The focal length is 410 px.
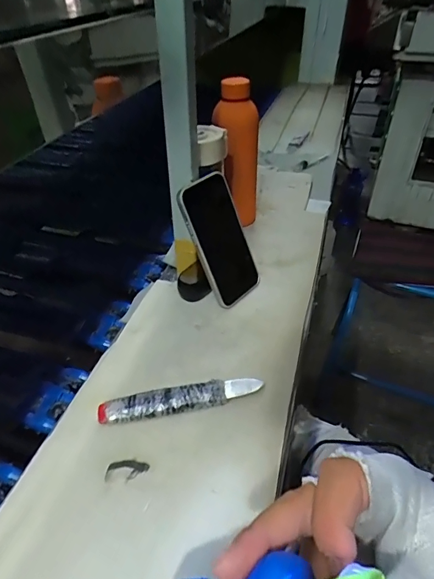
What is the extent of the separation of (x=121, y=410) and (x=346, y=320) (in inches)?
58.70

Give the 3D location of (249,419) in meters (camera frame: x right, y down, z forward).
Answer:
(0.032, 0.129, 0.402)

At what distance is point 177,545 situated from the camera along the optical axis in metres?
0.321

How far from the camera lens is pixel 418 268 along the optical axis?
1036 millimetres

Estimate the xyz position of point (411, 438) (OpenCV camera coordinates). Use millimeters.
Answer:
(639, 489, 1330)

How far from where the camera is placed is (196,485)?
0.357 metres

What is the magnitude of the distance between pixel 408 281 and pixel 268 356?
0.710 m

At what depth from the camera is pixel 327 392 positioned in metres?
1.301

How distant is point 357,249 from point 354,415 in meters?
0.585

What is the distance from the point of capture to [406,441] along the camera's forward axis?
1331 millimetres

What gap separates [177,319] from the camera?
51.6 centimetres

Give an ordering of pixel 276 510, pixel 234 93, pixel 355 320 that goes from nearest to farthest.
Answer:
pixel 276 510, pixel 234 93, pixel 355 320

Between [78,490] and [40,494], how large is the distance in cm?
3.1

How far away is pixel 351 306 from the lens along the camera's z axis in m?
1.229

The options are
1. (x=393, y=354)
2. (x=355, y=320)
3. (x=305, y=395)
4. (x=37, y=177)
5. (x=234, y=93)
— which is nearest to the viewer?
(x=234, y=93)

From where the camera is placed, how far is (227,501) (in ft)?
1.139

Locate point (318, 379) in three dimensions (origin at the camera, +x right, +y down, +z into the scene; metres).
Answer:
(0.318, 0.282, 1.266)

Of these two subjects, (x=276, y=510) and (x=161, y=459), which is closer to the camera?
(x=276, y=510)

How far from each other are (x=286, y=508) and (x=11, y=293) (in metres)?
0.618

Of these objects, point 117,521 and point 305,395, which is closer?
point 117,521

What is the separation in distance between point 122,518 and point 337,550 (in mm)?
216

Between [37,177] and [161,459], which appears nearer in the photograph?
[161,459]

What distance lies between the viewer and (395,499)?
0.650 feet
